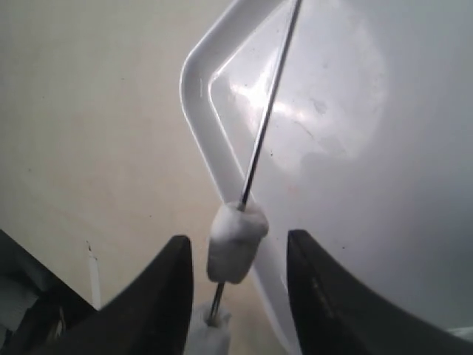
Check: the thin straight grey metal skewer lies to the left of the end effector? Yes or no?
No
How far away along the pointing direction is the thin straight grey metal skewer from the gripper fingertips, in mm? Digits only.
90
